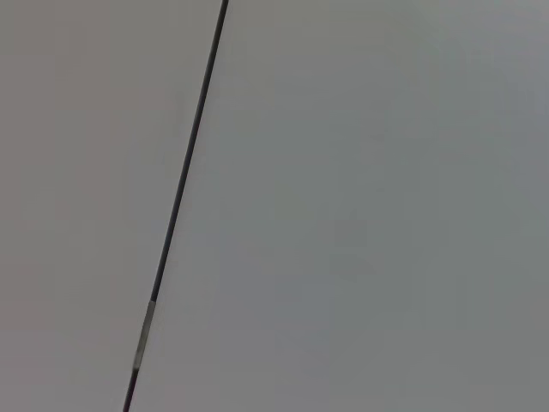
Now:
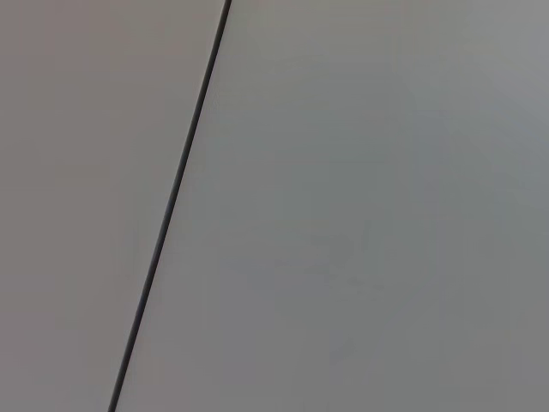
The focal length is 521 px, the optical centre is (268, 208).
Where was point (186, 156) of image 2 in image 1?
[223, 21]
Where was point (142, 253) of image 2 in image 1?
[187, 111]
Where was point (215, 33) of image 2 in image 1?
out of view
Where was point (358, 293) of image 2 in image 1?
[382, 145]
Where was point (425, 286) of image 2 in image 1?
[443, 138]
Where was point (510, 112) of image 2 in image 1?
out of view
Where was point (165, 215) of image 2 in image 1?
[206, 77]
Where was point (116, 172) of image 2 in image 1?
[159, 37]
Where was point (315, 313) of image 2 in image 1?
[342, 163]
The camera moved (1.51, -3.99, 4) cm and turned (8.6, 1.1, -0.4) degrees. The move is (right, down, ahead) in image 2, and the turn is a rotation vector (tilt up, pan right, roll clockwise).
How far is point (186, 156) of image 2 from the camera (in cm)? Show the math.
In image 1: (223, 21)
Lens distortion: small
Corrected for the turn = (223, 21) rotated by (-8.6, -1.1, 0.4) degrees = (216, 105)
Disparity in y = 105 − 156 = -51 px
Pixels from centre = 105 − 208 = -103 px
Depth = (focal length × move down − pixels from centre × move ahead) / disparity = (521 × (-3.99) − (-103) × 4) / (-51) = (-2078.79 − (-412)) / (-51) = -1666.79 / (-51) = 32.7 cm
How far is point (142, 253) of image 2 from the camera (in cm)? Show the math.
In image 1: (187, 111)
Lens distortion: small
Corrected for the turn = (187, 111) rotated by (-8.6, -1.1, 0.4) degrees = (179, 190)
Disparity in y = 190 − 253 = -63 px
Pixels from centre = 190 − 208 = -18 px
Depth = (focal length × move down − pixels from centre × move ahead) / disparity = (521 × (-3.99) − (-18) × 4) / (-63) = (-2078.79 − (-72)) / (-63) = -2006.79 / (-63) = 31.9 cm
